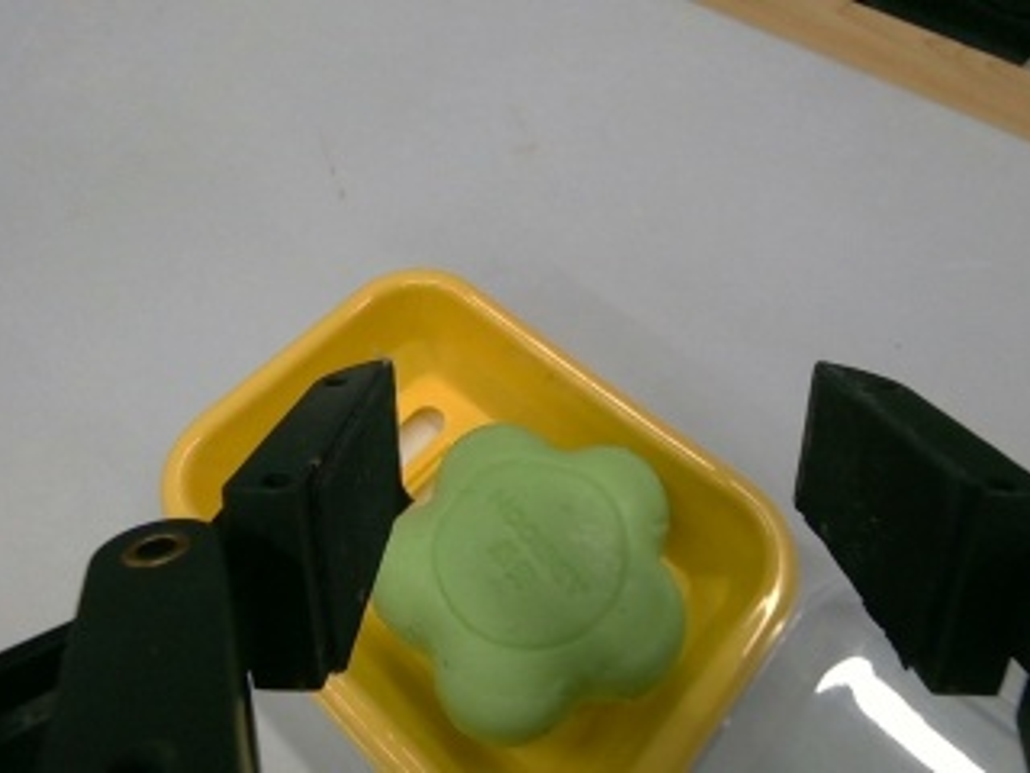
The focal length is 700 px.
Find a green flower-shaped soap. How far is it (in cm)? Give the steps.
Position in the image: (545, 571)
Edges: (392, 632), (667, 513)
Size in pixels = sqrt((667 - 392)^2 + (632 - 513)^2) = 300 px
Physical size: about 6.0 cm
Depth = focal length * physical size / size in pixels = 700 * 6.0 / 300 = 14.0 cm
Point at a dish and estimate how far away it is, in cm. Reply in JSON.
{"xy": [712, 533], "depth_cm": 16.0}
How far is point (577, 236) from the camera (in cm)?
24.2
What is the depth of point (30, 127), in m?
0.278
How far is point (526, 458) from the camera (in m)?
0.149
